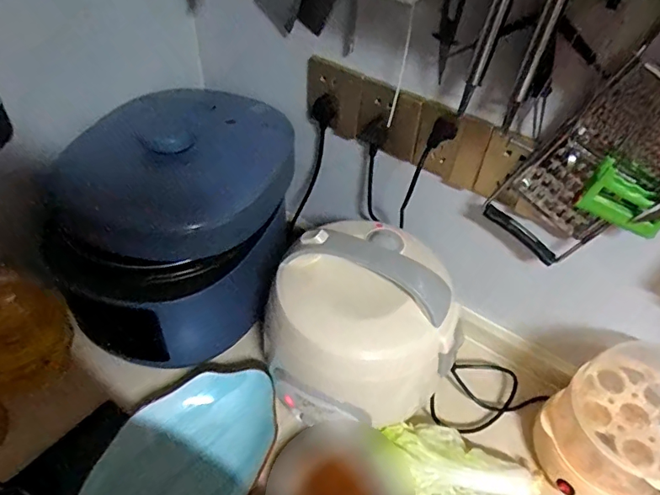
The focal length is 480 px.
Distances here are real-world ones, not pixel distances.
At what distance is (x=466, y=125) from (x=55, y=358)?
23.89 inches

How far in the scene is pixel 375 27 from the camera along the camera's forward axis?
532 mm

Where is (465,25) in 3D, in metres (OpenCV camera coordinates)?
(0.133, -0.216, 0.467)

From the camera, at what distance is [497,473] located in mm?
561

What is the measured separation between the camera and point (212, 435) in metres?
0.604

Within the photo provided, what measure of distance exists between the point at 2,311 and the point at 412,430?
1.698ft

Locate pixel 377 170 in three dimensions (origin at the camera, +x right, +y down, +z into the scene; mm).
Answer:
(65, -105, 654)

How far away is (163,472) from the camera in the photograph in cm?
55.6

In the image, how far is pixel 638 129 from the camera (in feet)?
1.439

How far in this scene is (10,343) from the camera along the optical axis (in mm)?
601

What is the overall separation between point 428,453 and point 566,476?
166 mm

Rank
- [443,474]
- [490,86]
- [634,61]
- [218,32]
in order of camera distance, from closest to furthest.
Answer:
[634,61], [490,86], [443,474], [218,32]

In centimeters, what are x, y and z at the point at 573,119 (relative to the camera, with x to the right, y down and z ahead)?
(23.7, -12.4, 46.6)

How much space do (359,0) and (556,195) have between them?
304 millimetres

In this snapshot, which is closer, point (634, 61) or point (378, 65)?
point (634, 61)

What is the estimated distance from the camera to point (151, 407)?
1.934 ft

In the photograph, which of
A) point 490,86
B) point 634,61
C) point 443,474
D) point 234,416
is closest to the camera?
point 634,61

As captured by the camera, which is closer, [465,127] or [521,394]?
[465,127]

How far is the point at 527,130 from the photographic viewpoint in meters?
0.510

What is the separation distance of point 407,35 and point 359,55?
82mm

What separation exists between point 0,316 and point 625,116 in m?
0.715

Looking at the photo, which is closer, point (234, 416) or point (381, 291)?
point (381, 291)

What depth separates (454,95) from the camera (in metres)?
0.531
